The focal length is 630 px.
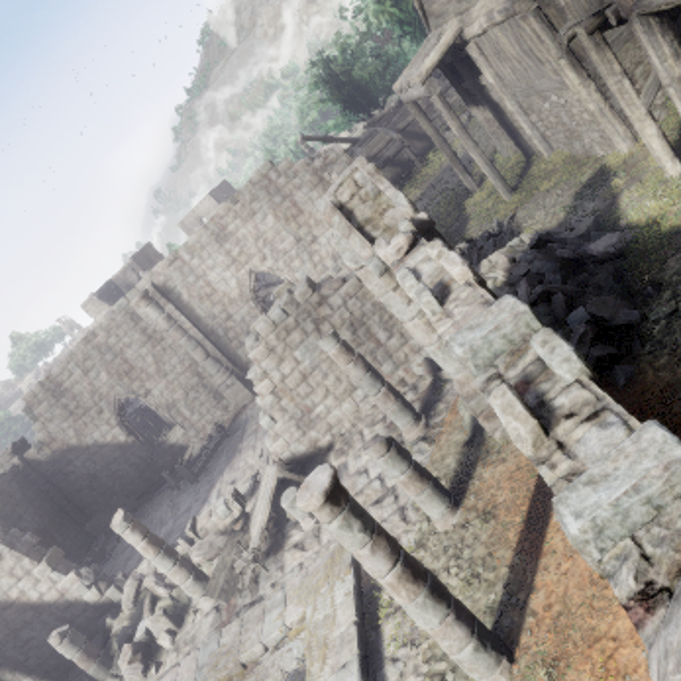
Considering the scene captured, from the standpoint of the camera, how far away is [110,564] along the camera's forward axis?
2537cm

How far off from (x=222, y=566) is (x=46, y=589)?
6.74 m

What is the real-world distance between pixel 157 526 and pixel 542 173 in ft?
62.7

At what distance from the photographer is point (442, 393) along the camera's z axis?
15.9m

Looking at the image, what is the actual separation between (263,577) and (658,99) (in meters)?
16.1

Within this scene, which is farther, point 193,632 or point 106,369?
point 106,369

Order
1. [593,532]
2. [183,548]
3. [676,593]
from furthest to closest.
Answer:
[183,548], [593,532], [676,593]

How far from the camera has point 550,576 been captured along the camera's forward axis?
9.29m

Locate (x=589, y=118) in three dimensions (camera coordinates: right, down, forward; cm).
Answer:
(695, -624, 1698)

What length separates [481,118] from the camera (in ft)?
82.7

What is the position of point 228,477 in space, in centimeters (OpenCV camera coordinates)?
(-395, 472, 2273)

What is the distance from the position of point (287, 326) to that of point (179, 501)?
1110 centimetres

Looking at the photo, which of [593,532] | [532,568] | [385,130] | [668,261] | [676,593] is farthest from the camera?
[385,130]

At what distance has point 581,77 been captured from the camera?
1588 centimetres

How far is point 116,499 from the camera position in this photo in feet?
93.1

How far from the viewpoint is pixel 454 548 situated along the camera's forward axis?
1145 centimetres

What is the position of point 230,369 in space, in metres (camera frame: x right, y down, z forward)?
(-4.78, 1.15, 27.54)

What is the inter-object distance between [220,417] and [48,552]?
885 centimetres

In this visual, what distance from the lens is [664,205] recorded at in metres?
13.2

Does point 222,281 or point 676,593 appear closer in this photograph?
point 676,593

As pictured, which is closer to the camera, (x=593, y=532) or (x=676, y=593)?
(x=676, y=593)

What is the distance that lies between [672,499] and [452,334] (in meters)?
3.26

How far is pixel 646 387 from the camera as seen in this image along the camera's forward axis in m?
10.3
